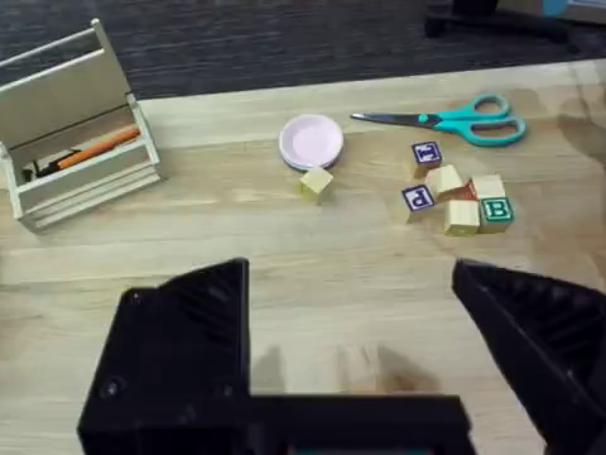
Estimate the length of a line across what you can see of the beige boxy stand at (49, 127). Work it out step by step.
True size ≈ 18.0 cm
Endpoints: (2, 147), (131, 95)
Apparent size = √((131 - 2)² + (147 - 95)²) = 139 px
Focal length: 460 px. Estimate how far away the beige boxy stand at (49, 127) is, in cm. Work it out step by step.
Depth = focal length · true size / apparent size = 460 · 18.0 / 139 = 59.6 cm
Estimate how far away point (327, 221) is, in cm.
55.4
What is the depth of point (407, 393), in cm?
46.0
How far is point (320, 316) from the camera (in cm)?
50.3
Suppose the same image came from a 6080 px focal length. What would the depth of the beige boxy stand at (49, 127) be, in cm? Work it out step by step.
Depth = focal length · true size / apparent size = 6080 · 18.0 / 139 = 787.3 cm
